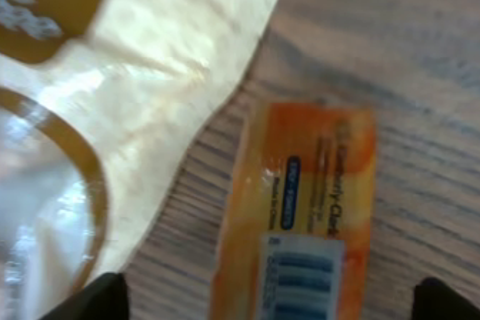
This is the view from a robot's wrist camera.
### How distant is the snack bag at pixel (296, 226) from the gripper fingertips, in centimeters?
1.8 centimeters in a straight line.

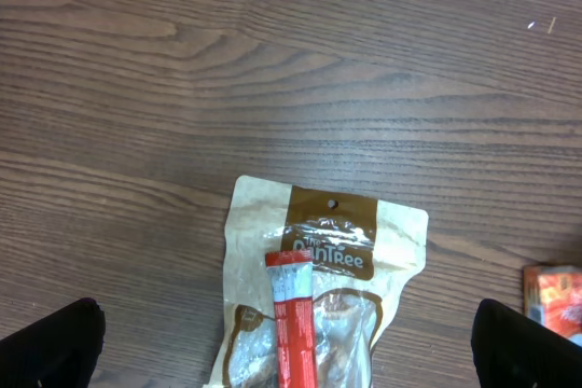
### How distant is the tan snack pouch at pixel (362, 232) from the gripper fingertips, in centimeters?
18.2 centimeters in a straight line.

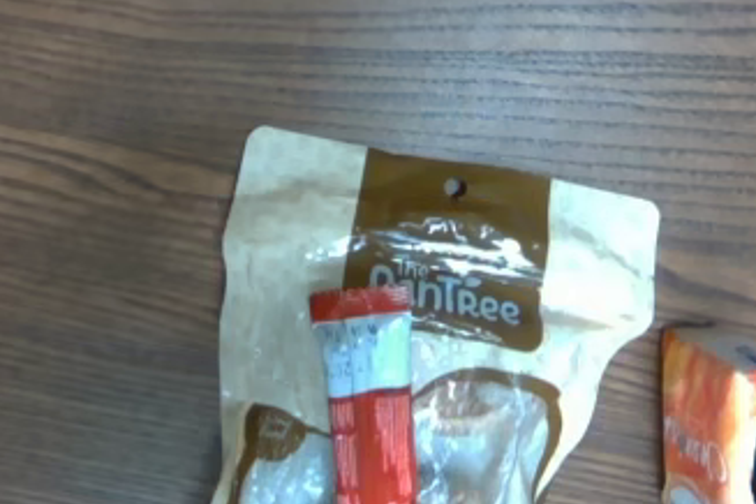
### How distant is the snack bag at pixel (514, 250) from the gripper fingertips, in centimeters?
18.0 centimeters in a straight line.

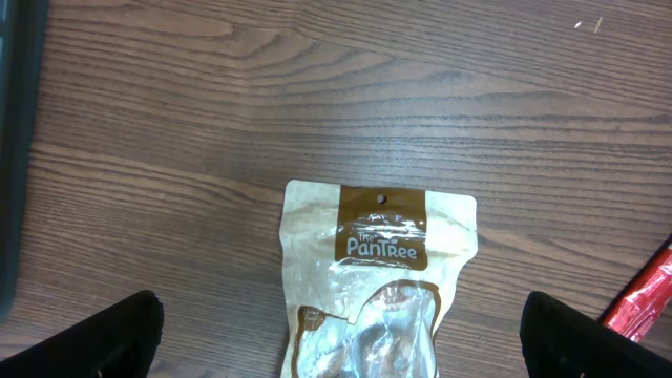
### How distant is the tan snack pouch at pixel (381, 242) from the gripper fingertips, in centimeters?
16.9 centimeters in a straight line.

